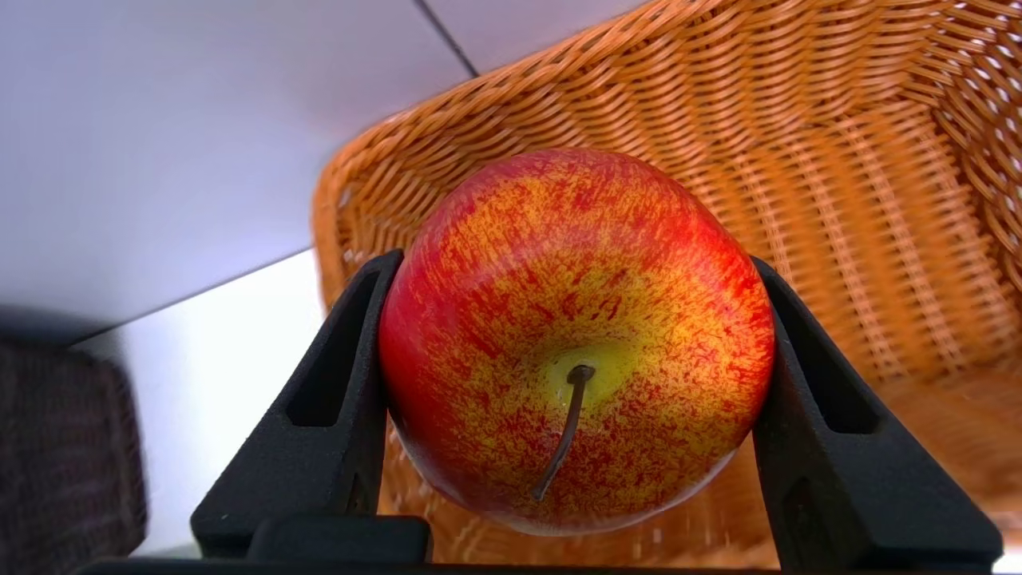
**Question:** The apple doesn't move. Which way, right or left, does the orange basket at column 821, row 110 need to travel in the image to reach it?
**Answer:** left

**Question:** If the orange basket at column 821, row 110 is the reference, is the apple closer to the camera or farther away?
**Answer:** closer

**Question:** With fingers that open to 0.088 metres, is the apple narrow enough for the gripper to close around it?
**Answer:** yep

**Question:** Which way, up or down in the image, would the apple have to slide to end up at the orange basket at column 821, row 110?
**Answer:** up

